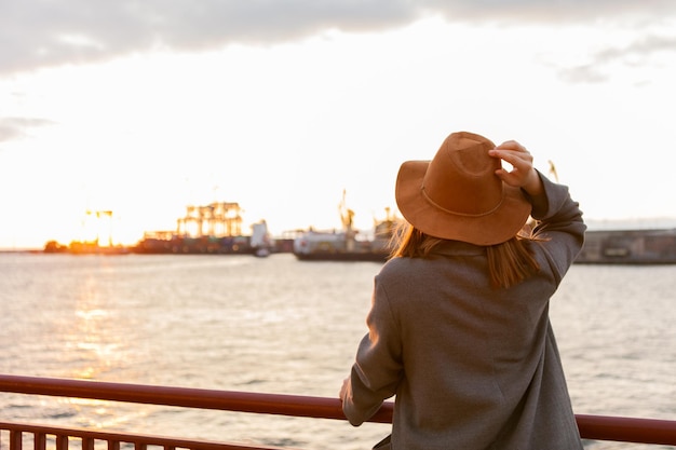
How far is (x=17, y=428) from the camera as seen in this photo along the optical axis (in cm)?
271

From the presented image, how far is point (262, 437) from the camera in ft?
48.3

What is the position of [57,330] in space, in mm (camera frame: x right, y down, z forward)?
(-13705, 5176, 39125)

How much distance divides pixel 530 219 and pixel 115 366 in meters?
26.0

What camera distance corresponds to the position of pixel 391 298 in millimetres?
1709

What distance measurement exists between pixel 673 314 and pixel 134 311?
3134 cm

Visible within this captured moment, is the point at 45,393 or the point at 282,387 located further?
the point at 282,387

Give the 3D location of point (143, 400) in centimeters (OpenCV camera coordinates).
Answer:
(-59, 54, 244)

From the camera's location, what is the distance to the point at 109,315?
47656 mm

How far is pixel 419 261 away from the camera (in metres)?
1.71

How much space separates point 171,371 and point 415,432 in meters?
23.7

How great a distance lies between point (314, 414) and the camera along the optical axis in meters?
2.21

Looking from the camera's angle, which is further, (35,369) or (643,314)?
(643,314)

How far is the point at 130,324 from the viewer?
41281 mm

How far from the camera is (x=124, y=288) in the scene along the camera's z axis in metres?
75.1

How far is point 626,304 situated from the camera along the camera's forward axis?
160 feet

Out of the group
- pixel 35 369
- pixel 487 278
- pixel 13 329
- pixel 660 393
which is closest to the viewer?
pixel 487 278

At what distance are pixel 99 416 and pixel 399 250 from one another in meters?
17.4

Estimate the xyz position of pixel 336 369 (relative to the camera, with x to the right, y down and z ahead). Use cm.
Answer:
(-5, 427, 2361)

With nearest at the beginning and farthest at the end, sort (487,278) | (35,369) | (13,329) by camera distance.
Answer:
(487,278), (35,369), (13,329)

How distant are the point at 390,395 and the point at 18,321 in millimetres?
45390

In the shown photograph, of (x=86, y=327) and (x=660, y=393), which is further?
(x=86, y=327)

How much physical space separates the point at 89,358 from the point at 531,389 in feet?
92.9
